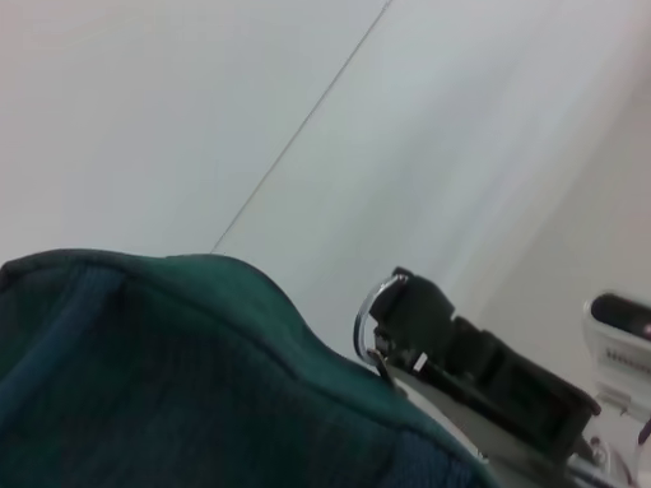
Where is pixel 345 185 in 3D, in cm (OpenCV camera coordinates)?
(2.2, -6.5, 85.5)

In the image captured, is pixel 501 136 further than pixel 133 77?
Yes

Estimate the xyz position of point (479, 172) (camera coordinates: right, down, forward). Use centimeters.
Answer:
(23.0, -10.7, 117.2)

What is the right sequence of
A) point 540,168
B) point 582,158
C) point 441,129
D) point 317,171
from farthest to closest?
point 582,158 > point 540,168 > point 441,129 > point 317,171

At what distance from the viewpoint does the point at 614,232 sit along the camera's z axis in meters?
1.638

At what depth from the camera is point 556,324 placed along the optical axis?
5.319ft

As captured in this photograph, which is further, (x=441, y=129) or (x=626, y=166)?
(x=626, y=166)

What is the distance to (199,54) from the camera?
562mm

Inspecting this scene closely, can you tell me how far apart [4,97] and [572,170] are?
134.0 centimetres

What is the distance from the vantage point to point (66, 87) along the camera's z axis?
0.484 metres

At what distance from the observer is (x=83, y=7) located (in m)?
0.462

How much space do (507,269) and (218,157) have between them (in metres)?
1.107

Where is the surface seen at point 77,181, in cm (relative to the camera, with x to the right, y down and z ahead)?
(-17.3, -4.4, 53.6)

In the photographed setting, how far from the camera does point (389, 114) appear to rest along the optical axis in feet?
2.763

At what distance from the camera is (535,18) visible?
3.313ft

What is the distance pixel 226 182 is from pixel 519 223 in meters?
0.952

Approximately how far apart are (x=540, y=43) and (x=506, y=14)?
6.41 inches

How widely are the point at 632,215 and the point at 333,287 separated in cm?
91.2

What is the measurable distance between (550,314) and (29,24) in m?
1.372

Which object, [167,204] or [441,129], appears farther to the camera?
[441,129]

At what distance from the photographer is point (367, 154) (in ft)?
2.805

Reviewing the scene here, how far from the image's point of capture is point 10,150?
1.570ft

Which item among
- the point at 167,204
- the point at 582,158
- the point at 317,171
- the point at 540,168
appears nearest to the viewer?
the point at 167,204
